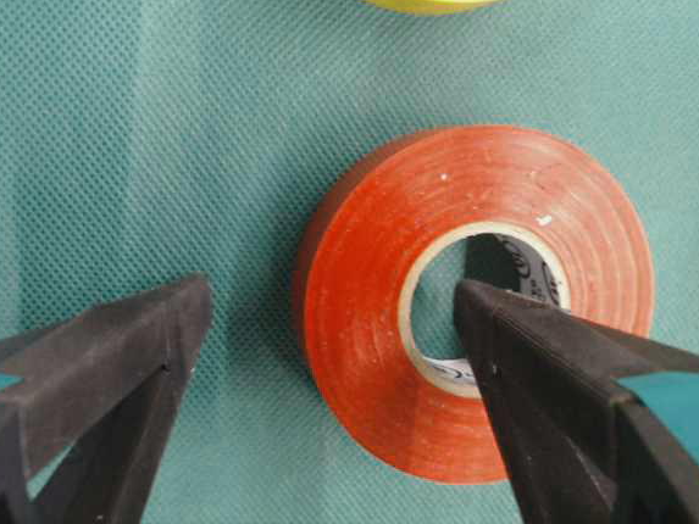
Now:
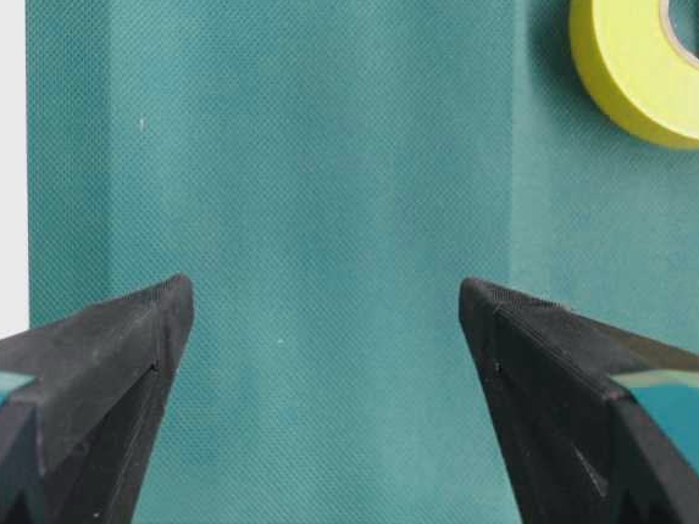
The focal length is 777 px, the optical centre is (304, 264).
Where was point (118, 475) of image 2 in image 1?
on the gripper
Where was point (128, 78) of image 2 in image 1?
out of view
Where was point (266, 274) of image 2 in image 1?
out of view
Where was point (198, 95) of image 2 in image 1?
out of view
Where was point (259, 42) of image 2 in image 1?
out of view
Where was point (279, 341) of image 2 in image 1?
out of view
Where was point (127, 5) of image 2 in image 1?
out of view
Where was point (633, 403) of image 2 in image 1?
on the gripper
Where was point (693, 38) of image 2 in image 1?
out of view
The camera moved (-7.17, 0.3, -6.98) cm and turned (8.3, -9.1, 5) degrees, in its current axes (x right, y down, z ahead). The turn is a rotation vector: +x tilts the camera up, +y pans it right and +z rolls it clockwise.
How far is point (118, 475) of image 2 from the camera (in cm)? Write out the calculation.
In image 1: it moves with the camera, so can't triangulate
Depth by eye ~ 12.8 cm
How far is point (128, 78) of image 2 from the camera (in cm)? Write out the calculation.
In image 1: out of view, so can't triangulate
Depth by eye ~ 22.4 cm
